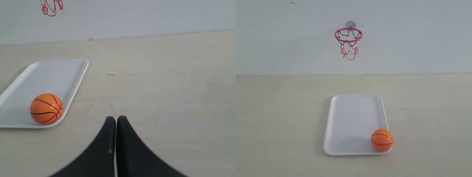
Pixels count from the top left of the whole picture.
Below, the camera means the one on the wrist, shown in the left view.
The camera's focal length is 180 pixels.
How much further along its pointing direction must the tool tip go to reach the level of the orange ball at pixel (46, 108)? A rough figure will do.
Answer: About 20 centimetres.
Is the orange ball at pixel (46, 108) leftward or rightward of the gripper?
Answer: Left.
